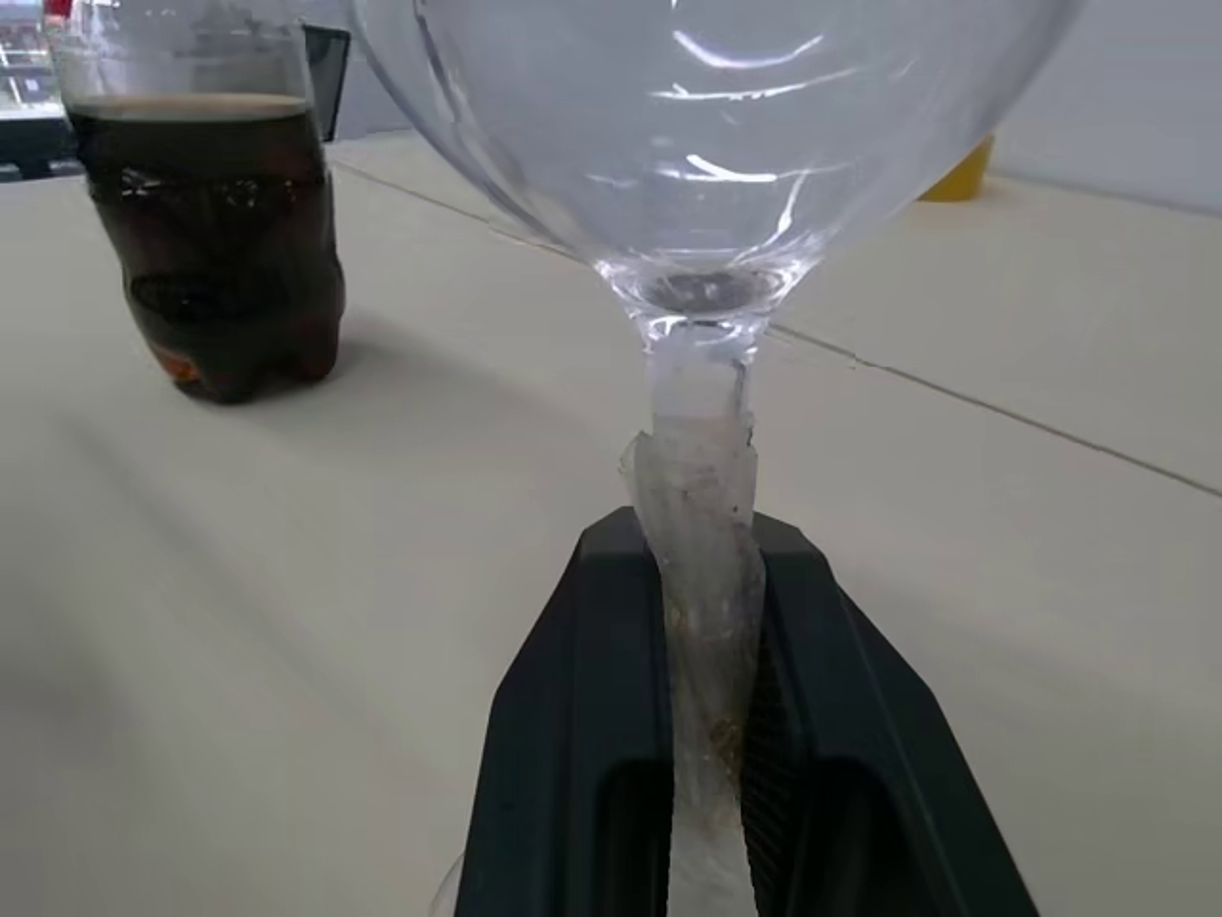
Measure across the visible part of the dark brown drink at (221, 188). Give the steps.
Real size ≈ 6.6 cm
Edge pixels: (95, 213), (328, 168)
Apparent size = √((328 - 95)² + (213 - 168)²) = 237 px
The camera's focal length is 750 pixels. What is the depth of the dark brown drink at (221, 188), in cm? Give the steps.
Depth = focal length × real size / apparent size = 750 × 6.6 / 237 = 20.9 cm
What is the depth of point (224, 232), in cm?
21.5
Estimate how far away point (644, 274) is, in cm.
9.7
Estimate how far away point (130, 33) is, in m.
0.199
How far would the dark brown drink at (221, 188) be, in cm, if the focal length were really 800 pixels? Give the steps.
Depth = focal length × real size / apparent size = 800 × 6.6 / 237 = 22.3 cm
